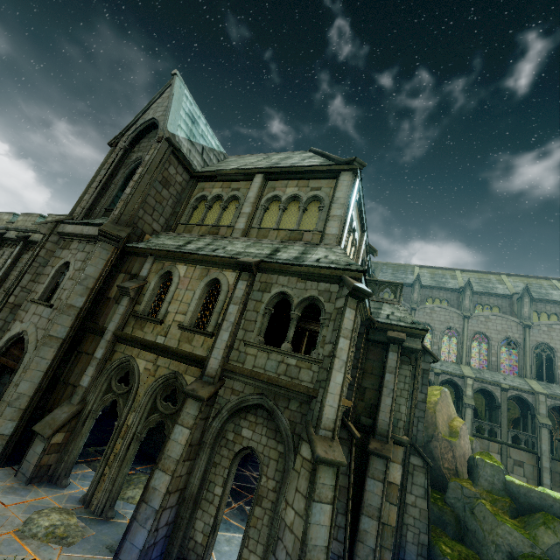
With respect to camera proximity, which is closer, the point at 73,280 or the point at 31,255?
the point at 73,280

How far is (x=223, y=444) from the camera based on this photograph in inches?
314

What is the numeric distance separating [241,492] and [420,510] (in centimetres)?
734

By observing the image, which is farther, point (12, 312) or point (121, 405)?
point (12, 312)

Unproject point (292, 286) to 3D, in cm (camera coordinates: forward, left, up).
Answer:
(904, -41, -21)

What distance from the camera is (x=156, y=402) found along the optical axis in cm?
900

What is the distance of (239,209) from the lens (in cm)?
1334

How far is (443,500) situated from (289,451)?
998cm

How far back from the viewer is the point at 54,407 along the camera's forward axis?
10.2m

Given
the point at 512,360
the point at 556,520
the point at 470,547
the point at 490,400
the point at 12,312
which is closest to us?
the point at 556,520

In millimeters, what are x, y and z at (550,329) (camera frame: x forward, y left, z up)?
(32062, -31010, -5661)

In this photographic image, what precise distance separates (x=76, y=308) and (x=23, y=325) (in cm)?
288

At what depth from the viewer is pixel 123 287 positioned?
10.8 meters

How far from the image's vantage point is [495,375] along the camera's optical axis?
30859 mm

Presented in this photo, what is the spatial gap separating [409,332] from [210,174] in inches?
486

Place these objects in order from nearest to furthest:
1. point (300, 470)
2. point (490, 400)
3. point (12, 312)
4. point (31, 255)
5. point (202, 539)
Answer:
point (300, 470)
point (202, 539)
point (12, 312)
point (31, 255)
point (490, 400)

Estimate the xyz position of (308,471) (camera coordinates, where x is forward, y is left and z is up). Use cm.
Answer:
(638, -65, -436)

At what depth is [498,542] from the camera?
9461 millimetres

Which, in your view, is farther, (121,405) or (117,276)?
(117,276)

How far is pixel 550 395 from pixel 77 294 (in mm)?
39638

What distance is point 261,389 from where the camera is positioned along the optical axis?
7.97 meters

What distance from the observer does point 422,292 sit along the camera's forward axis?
41.7 m

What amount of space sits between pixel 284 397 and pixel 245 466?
37.6 feet
